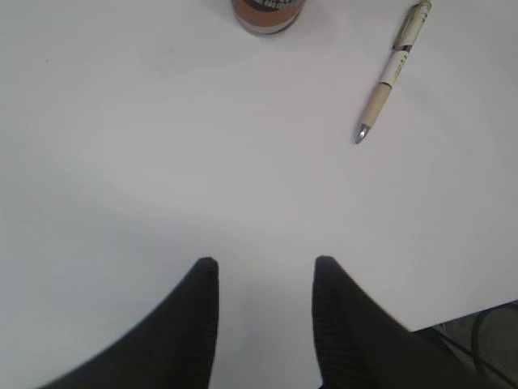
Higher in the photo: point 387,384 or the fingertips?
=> the fingertips
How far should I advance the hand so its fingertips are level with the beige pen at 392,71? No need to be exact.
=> 10 inches
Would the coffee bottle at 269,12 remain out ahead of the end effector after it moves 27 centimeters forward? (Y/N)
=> N
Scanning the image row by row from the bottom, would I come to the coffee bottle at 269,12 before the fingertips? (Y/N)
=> N
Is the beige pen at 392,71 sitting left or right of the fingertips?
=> right
